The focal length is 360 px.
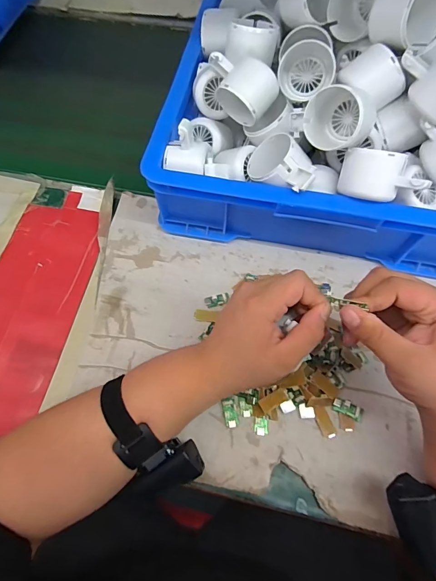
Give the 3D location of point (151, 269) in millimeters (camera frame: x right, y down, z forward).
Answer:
(-90, -28, 474)

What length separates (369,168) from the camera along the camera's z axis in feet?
1.19

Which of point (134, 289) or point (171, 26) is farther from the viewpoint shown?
point (171, 26)

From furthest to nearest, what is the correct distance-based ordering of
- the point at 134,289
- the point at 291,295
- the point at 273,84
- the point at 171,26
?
the point at 171,26 → the point at 134,289 → the point at 273,84 → the point at 291,295

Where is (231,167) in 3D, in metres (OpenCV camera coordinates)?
(0.015, -0.140, 0.403)

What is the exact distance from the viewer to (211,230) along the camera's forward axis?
0.48m

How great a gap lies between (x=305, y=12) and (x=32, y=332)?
48.9 centimetres

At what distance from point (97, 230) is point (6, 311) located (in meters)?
0.16

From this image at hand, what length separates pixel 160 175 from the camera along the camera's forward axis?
1.291 feet

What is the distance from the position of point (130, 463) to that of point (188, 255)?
0.26 meters

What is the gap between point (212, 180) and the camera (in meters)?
0.40

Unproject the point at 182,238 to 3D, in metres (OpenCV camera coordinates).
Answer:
(-0.050, -0.072, 0.490)

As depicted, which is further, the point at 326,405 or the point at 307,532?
the point at 307,532

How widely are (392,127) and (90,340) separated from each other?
1.378 ft

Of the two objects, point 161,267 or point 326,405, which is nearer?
point 326,405

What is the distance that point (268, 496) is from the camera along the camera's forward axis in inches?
14.73

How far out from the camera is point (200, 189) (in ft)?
1.30

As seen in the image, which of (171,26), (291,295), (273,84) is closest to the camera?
(291,295)

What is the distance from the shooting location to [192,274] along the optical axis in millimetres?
470

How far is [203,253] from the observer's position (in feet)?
1.58

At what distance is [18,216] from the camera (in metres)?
0.50

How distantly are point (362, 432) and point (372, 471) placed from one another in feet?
0.12

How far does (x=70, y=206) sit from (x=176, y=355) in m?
0.30
